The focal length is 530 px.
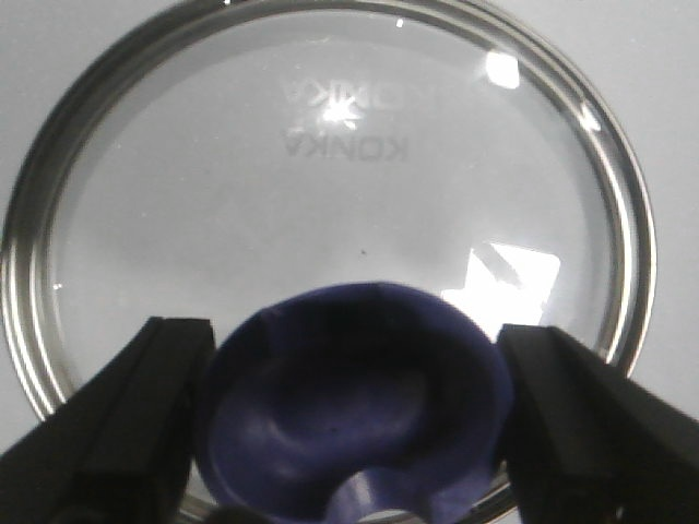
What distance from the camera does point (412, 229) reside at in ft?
0.496

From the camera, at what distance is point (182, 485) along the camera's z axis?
0.087 meters

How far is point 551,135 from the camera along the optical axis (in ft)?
0.478

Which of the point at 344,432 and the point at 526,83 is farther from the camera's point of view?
the point at 526,83

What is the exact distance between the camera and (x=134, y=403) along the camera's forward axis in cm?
8.1

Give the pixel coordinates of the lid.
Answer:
[328,186]

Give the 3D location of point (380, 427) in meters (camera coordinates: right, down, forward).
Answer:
(0.006, 0.038, 0.108)

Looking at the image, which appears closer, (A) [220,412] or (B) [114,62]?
(A) [220,412]

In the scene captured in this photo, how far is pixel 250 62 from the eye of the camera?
0.136m

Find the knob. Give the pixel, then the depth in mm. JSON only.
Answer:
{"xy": [354, 411], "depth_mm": 107}

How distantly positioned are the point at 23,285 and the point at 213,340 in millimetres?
75

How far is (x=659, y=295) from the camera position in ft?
0.535

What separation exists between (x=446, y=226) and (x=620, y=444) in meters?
0.081

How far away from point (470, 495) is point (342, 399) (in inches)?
1.22

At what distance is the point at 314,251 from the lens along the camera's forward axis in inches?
5.95

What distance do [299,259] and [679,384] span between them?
128 mm

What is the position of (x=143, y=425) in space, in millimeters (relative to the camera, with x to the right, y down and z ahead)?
(-30, 27, 77)

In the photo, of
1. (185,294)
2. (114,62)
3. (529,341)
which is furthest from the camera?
(185,294)

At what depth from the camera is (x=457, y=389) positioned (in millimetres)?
104
